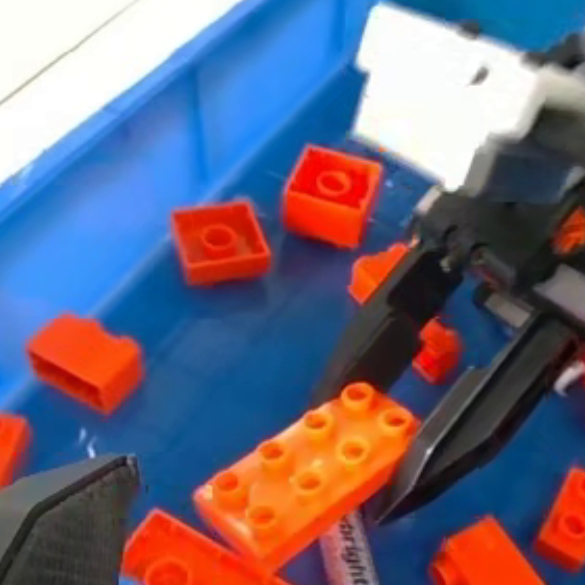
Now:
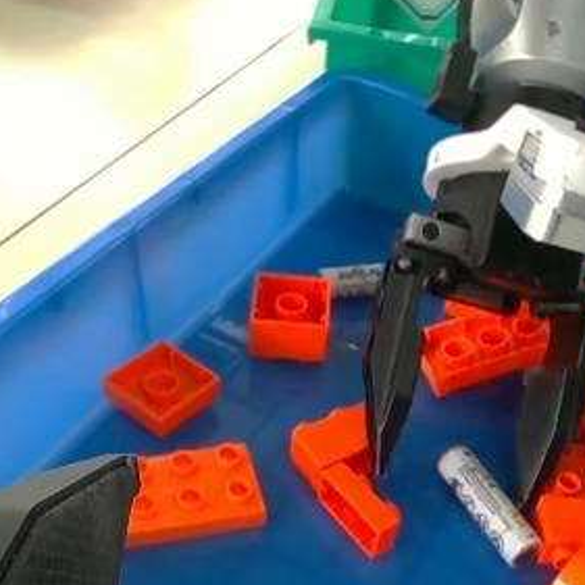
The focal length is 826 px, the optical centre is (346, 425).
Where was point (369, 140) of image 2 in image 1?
out of view
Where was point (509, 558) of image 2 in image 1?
[558, 388]
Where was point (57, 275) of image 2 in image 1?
[127, 99]
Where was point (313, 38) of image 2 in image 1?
out of view
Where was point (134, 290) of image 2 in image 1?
[195, 119]
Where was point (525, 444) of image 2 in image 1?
hidden
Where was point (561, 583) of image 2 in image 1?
out of view
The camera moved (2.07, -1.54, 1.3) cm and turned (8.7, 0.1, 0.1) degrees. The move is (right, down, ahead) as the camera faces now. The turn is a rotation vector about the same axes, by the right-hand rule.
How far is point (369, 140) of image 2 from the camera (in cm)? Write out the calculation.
In image 1: out of view, so can't triangulate
Depth ≈ 39.9 cm
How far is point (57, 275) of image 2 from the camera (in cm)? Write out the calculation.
In image 1: (127, 99)
Lens distortion: small
Corrected for the turn = (127, 99) rotated by (-8.7, -0.1, -0.1) degrees = (135, 237)
Shift in x = 135 − 57 = 78 px
Pixels from centre = 135 − 346 = -211 px
Depth = (focal length × move right − pixels from centre × move ahead) ÷ shift = (826 × 2.07 − (-211) × 1.3) ÷ 78 = (1709.82 − (-274.3)) ÷ 78 = 1984.12 ÷ 78 = 25.4 cm
